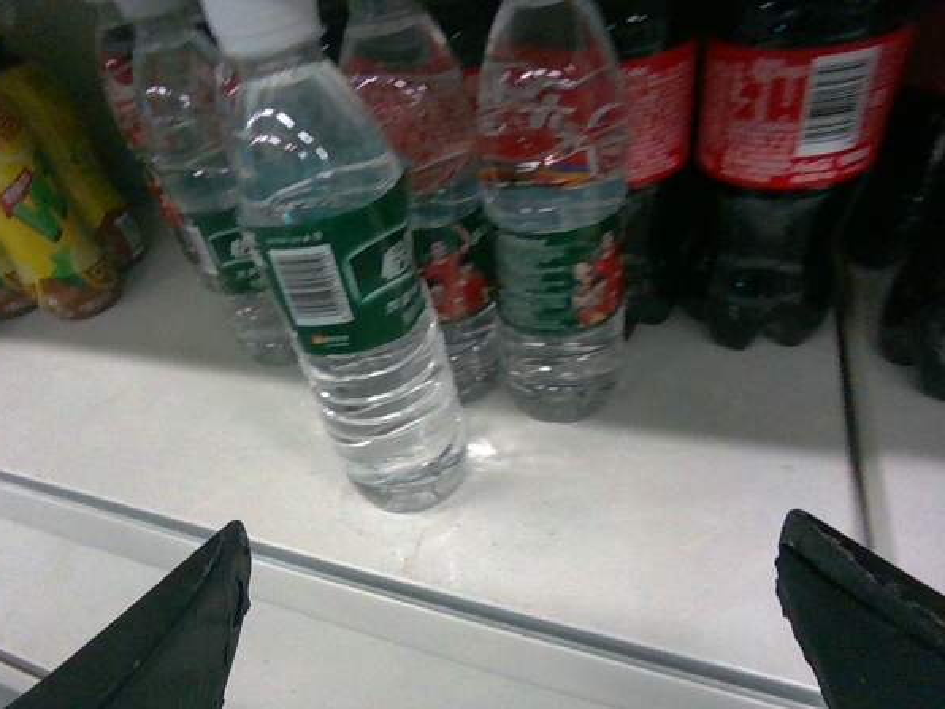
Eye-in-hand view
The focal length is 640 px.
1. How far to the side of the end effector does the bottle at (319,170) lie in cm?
5.3 cm to the left
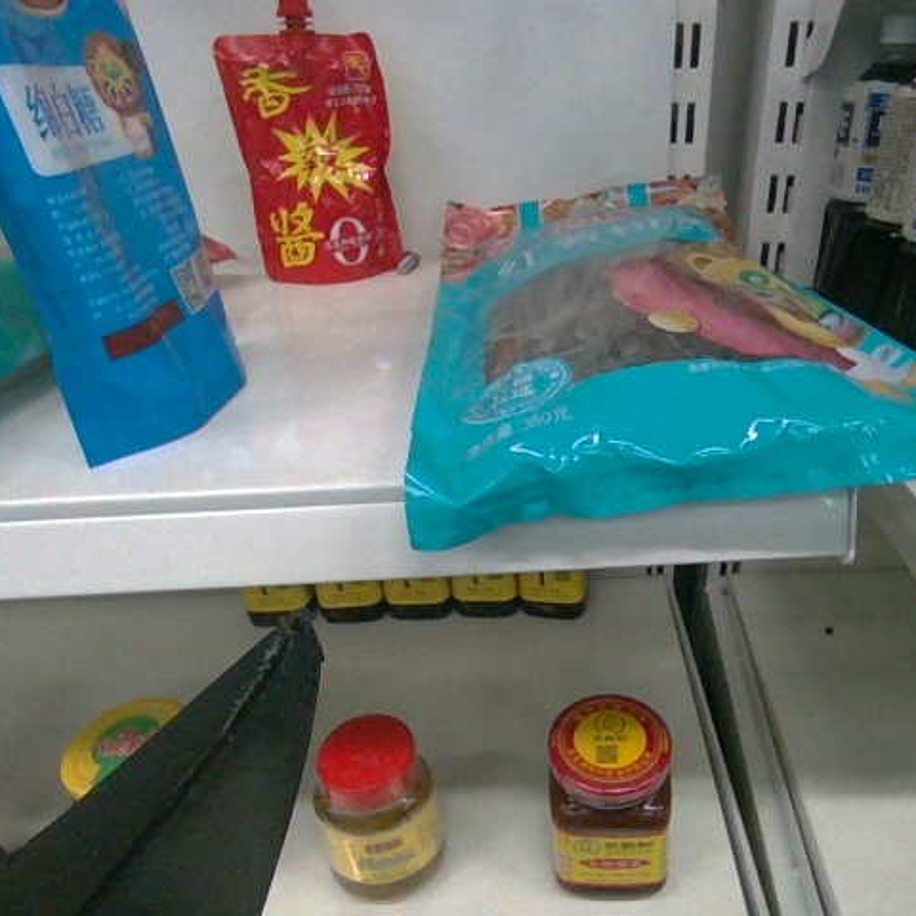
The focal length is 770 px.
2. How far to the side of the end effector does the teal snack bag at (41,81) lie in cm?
18.4 cm to the left
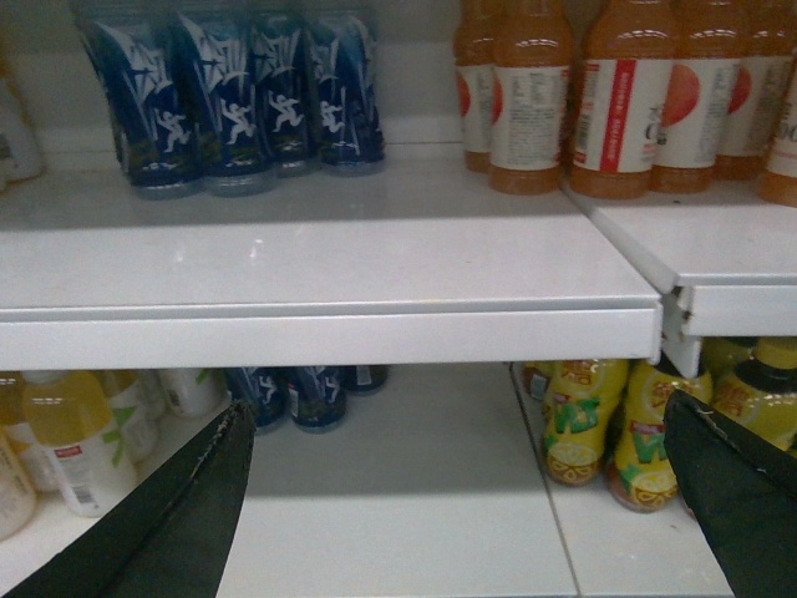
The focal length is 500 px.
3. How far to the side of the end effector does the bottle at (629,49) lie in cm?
15.5 cm to the right
